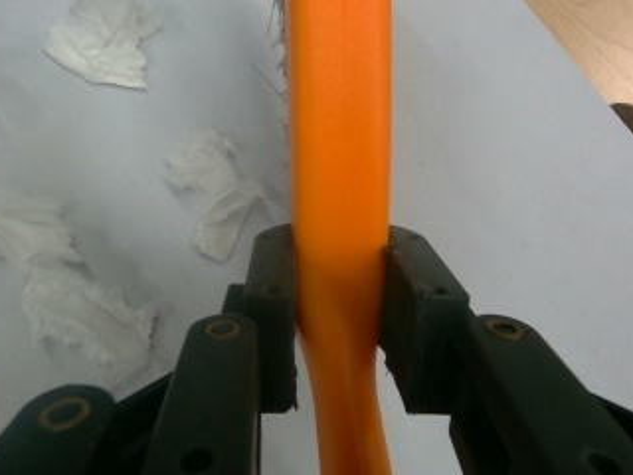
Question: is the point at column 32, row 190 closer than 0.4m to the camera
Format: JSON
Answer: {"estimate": true}

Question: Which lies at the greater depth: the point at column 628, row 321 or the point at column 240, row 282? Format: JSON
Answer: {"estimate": "point at column 628, row 321"}

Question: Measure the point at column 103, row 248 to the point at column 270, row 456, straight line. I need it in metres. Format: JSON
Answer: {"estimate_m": 0.104}

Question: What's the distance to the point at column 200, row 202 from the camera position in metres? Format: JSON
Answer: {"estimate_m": 0.175}

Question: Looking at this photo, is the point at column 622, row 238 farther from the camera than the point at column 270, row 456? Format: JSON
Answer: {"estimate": true}

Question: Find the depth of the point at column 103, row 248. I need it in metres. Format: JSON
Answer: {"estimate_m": 0.166}

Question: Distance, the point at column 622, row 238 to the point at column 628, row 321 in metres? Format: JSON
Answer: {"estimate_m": 0.038}

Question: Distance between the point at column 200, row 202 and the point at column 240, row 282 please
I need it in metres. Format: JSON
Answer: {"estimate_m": 0.036}

